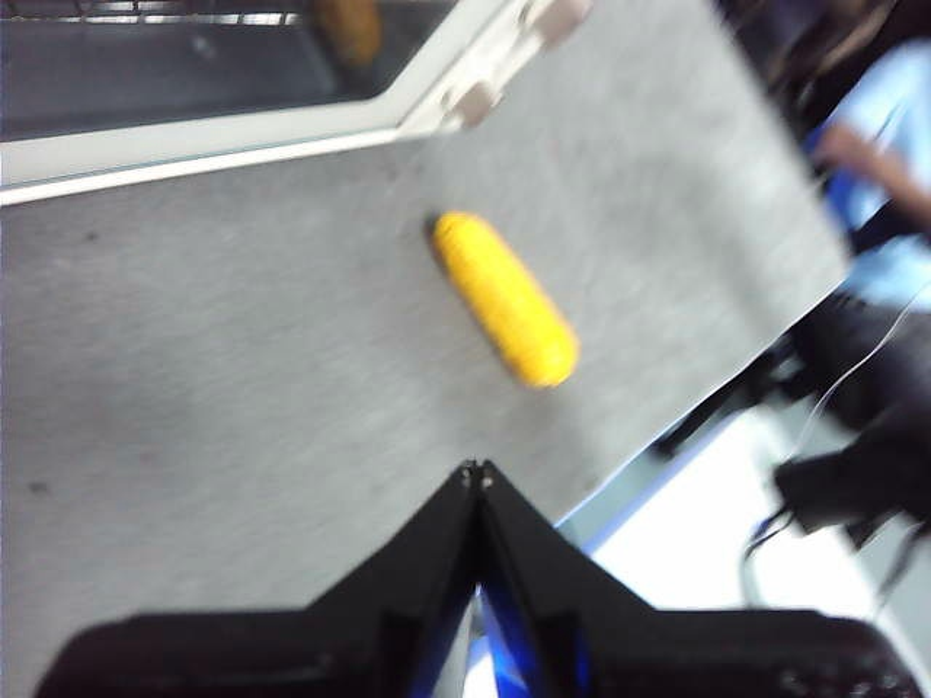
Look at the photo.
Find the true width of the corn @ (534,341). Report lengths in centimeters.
Approximately 4.7 centimeters.
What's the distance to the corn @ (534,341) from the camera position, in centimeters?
Approximately 43.0 centimeters.
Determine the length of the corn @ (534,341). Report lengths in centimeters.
Approximately 13.5 centimeters.
